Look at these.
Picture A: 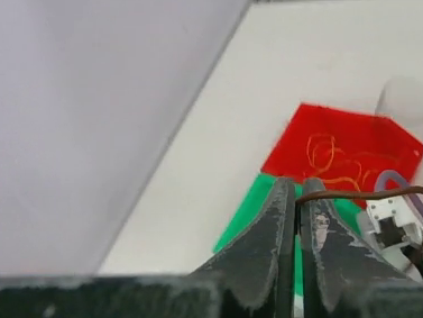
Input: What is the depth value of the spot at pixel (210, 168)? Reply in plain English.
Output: Roughly 81.8 cm from the viewpoint.
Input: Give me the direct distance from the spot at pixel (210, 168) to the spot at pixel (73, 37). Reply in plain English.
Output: Somewhere around 28.9 cm.
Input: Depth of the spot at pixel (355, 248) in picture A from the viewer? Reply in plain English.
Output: Maybe 8.8 cm.
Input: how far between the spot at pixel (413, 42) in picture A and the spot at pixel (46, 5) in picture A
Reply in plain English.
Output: The distance is about 55.6 cm.
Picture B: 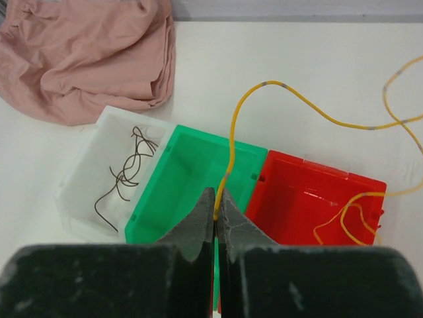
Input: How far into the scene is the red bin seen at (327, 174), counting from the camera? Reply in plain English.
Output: Approximately 28.7 cm.
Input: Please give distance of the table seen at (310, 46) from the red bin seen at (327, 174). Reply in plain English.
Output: ~25.6 cm
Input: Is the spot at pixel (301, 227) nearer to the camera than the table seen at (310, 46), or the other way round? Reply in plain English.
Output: Closer: the spot at pixel (301, 227)
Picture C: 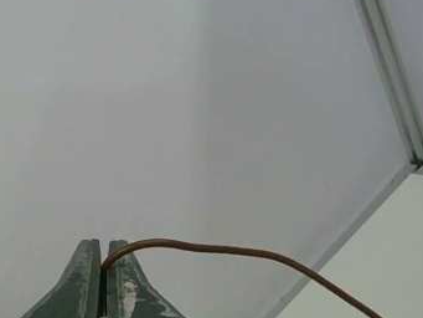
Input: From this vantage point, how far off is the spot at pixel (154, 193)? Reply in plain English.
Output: Maybe 76.4 cm.
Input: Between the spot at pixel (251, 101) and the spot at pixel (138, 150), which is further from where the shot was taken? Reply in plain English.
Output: The spot at pixel (251, 101) is the more distant one.
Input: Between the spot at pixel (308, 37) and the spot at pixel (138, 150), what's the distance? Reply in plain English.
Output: Best guess: 35.5 cm.
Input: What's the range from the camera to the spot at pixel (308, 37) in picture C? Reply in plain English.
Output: 91.2 cm, roughly.
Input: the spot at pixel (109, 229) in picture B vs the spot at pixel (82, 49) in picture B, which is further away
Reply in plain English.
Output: The spot at pixel (82, 49) in picture B lies farther out.
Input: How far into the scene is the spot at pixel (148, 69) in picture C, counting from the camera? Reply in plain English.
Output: The spot at pixel (148, 69) in picture C sits about 73.9 cm away.
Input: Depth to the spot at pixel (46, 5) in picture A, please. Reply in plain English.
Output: The spot at pixel (46, 5) in picture A sits about 73.6 cm away.
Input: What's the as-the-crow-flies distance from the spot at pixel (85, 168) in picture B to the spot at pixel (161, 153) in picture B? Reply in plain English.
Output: Best guess: 12.1 cm.
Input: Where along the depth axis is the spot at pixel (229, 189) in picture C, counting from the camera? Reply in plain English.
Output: It's 84.7 cm away.
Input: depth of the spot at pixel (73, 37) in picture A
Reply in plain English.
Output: 77.3 cm.
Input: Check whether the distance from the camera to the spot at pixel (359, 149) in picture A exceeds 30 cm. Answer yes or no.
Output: yes
